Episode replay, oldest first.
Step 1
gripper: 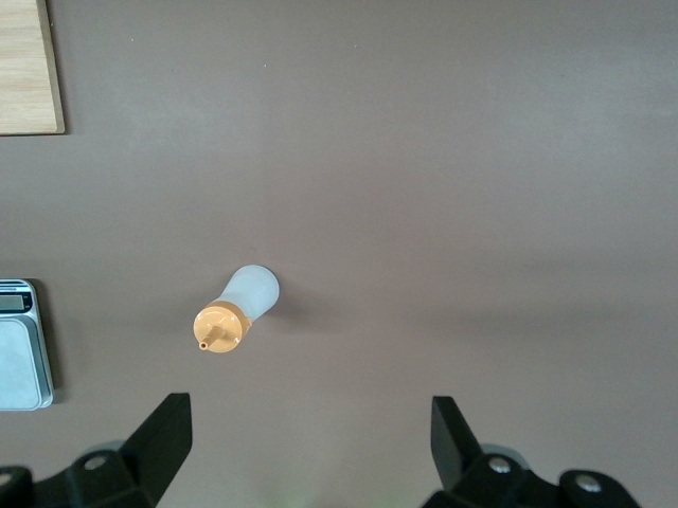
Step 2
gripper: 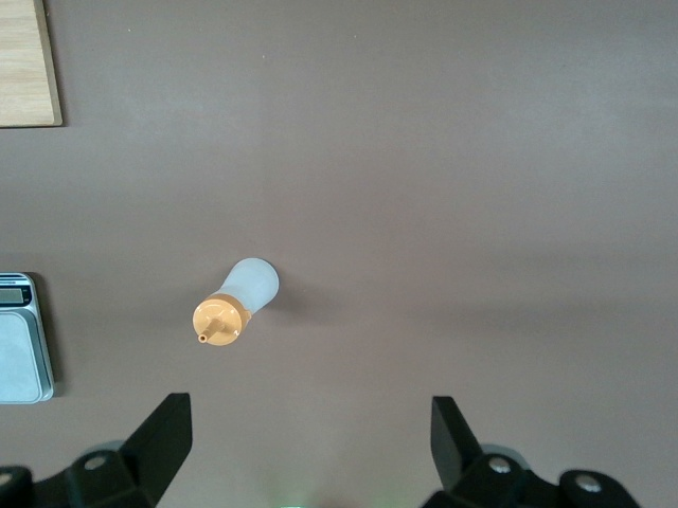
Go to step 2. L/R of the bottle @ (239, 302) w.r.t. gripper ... left
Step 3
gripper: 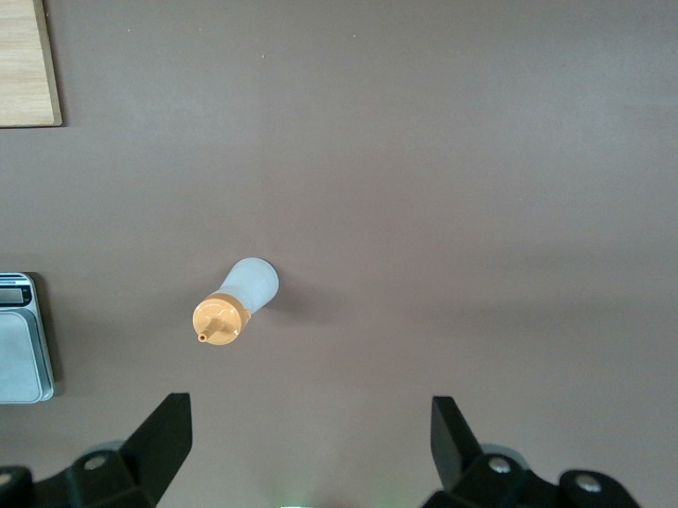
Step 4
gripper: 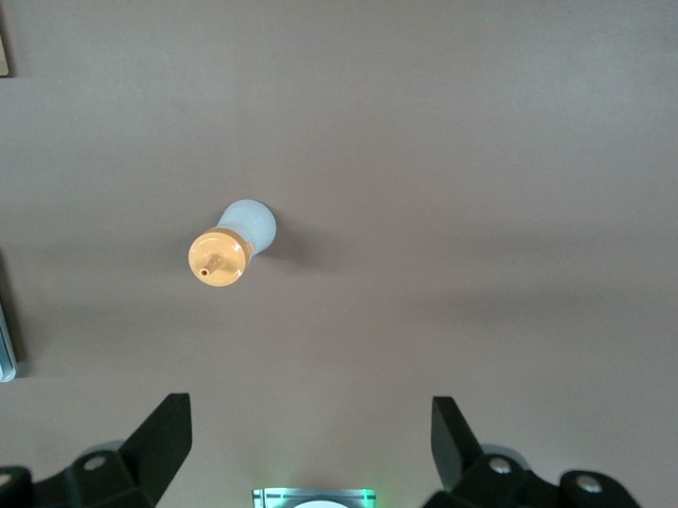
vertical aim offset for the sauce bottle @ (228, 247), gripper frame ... up: 4.2 cm
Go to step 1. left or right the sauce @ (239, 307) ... left
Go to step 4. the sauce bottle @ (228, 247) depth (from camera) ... 37.5 cm
